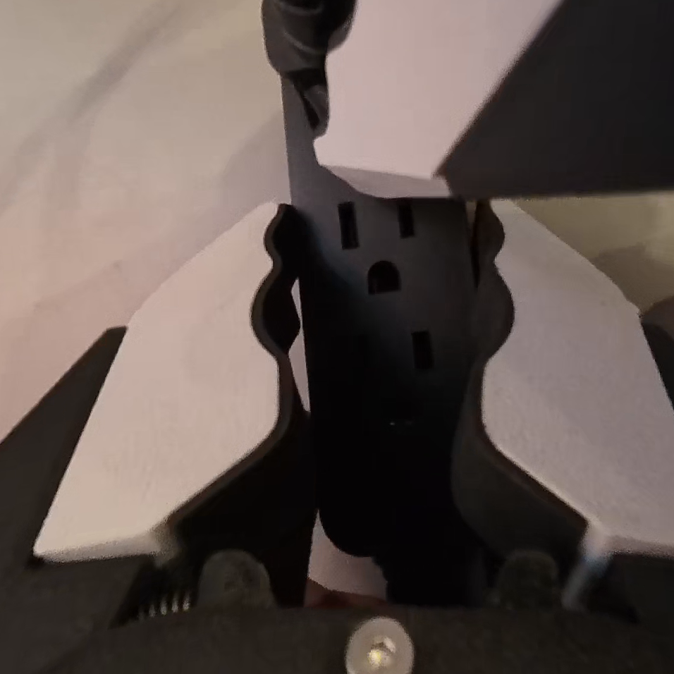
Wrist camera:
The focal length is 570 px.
The camera sees the spot at x=334, y=333 at a depth of 12.1 cm.
The spot at x=19, y=491 sits 7.3 cm from the camera.
Between the spot at x=75, y=89 and the spot at x=397, y=278, the more distant from the lens is the spot at x=75, y=89.
In this photo, of the spot at x=280, y=166 and the spot at x=492, y=284, the more distant one is the spot at x=280, y=166.
The distance between the lens and the spot at x=340, y=276 is 12.0 cm.
